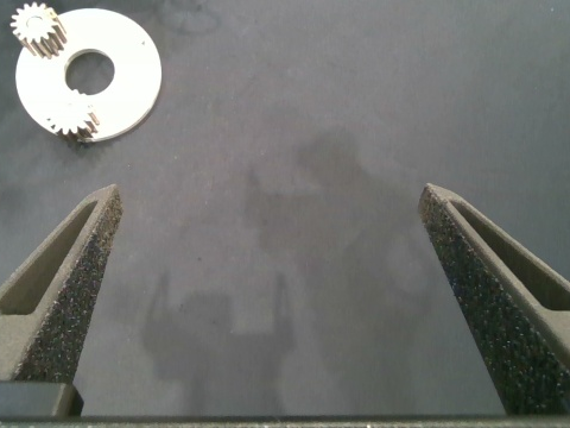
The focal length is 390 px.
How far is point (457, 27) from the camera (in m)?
0.42
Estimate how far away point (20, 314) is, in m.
0.08
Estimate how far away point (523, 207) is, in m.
0.38
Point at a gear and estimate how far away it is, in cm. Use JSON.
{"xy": [75, 123], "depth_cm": 35.3}
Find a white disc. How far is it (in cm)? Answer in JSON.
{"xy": [103, 33], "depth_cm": 38.0}
